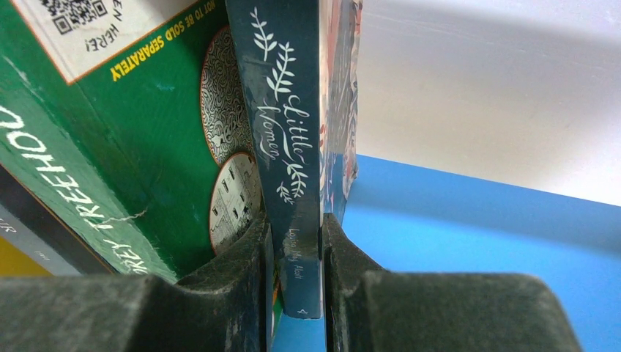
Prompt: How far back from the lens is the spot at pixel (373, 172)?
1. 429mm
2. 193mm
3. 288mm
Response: 3. 288mm

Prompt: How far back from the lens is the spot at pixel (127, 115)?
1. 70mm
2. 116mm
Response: 1. 70mm

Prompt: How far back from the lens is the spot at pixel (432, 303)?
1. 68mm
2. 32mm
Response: 2. 32mm

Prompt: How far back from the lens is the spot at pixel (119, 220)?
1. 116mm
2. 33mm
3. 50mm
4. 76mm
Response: 4. 76mm

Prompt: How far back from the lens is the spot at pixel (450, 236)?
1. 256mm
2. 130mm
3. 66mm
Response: 1. 256mm

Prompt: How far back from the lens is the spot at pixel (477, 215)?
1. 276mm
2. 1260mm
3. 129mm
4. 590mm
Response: 1. 276mm

